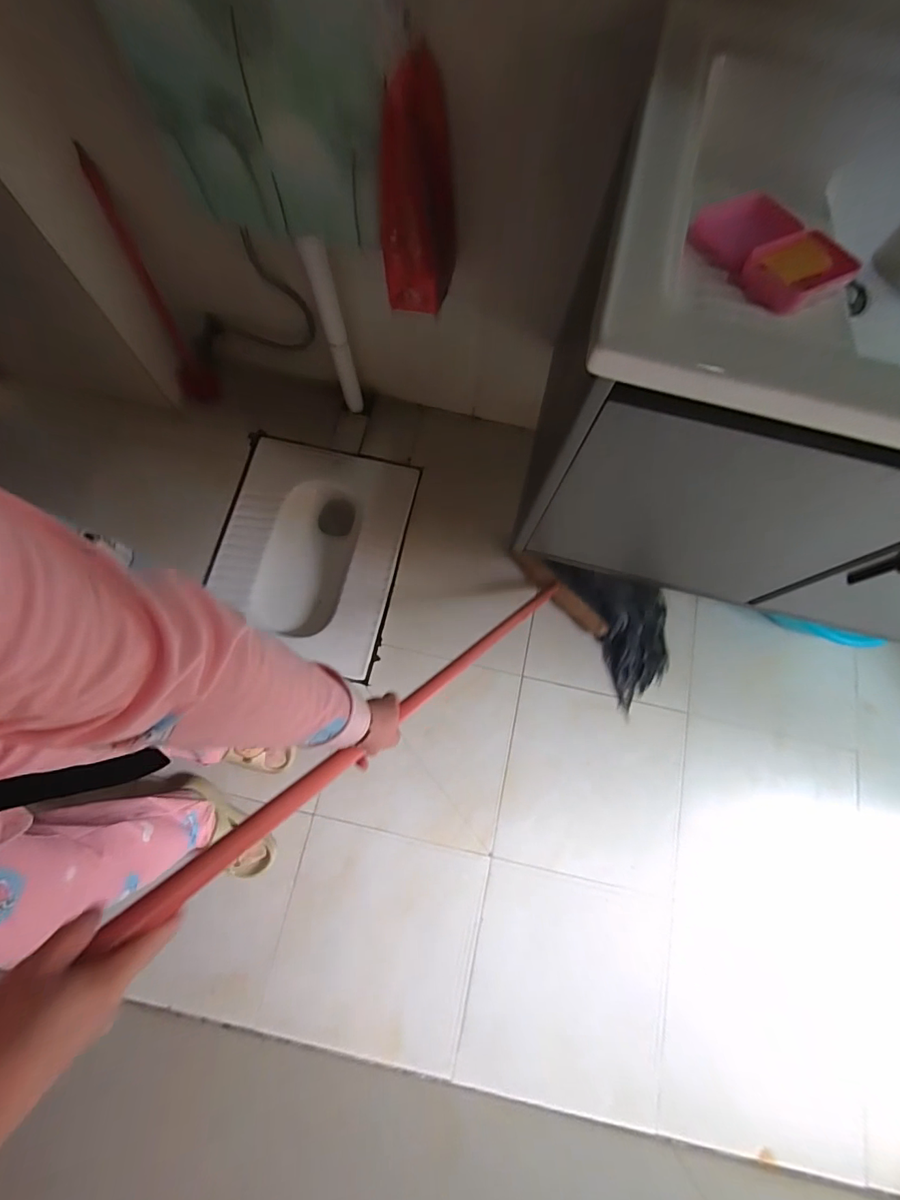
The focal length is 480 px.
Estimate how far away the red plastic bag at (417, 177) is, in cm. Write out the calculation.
Endpoints: (409, 46), (422, 314)
Real size ≈ 41.1 cm
Apparent size = √((422 - 409)² + (314 - 46)²) = 268 px
Distance = focal length · real size / apparent size = 480 · 41.1 / 268 = 73.6 cm
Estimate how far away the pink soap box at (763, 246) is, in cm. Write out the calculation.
Endpoints: (710, 204), (824, 295)
Real size ≈ 15.2 cm
Apparent size = √((824 - 710)² + (295 - 204)²) = 146 px
Distance = focal length · real size / apparent size = 480 · 15.2 / 146 = 50.0 cm
